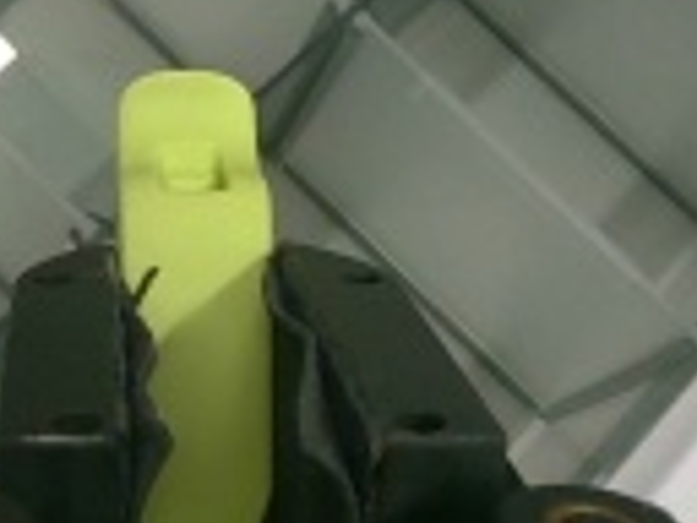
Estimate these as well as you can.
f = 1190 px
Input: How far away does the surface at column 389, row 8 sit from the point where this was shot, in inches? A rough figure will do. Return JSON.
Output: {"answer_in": 7}
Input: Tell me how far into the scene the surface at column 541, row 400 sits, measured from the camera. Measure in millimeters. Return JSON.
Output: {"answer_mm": 197}
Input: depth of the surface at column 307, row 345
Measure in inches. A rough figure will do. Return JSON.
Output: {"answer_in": 3}
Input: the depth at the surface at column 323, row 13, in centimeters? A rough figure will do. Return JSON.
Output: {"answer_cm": 17}
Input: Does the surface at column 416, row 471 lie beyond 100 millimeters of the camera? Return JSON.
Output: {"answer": false}
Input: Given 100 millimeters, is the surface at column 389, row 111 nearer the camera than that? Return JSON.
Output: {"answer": false}
